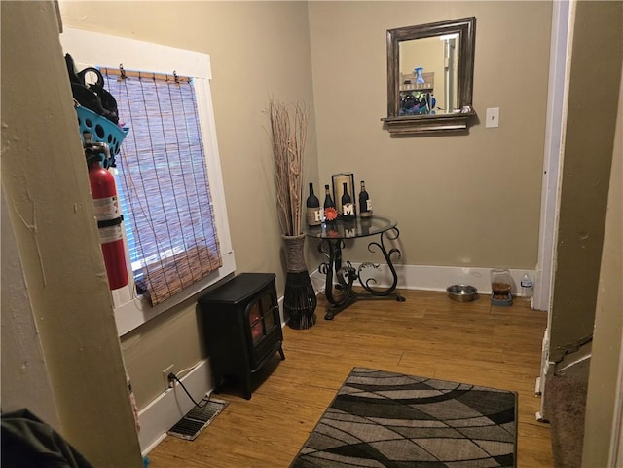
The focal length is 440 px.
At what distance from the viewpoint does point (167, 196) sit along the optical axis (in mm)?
2023

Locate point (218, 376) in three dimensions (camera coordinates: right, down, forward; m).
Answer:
(-0.50, 0.77, 2.39)

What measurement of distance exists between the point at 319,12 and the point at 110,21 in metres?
2.01

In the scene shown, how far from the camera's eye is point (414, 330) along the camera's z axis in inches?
114

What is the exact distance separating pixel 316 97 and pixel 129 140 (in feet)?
6.58

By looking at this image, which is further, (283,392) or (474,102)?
(474,102)

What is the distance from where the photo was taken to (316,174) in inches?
144

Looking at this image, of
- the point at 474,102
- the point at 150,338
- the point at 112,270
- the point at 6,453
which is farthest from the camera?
the point at 474,102

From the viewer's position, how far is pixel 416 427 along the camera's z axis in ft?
6.48

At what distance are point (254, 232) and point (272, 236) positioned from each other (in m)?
0.23

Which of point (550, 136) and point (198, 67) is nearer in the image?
point (198, 67)

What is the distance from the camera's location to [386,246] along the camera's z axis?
3607 millimetres

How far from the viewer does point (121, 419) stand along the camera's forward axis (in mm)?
897

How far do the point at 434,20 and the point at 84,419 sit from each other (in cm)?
315

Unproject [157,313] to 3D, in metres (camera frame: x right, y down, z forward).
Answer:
(-0.70, 0.36, 2.00)

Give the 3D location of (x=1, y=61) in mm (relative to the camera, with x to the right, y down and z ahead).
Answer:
(-452, -251, 648)

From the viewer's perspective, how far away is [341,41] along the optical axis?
336cm

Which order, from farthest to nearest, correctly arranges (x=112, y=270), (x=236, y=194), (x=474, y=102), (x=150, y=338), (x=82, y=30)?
(x=474, y=102) > (x=236, y=194) > (x=150, y=338) > (x=82, y=30) > (x=112, y=270)

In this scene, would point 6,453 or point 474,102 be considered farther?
point 474,102

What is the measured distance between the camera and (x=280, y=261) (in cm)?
310

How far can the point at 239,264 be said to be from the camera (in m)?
2.62

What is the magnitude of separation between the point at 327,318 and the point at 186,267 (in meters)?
1.30

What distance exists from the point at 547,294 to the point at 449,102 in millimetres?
1466
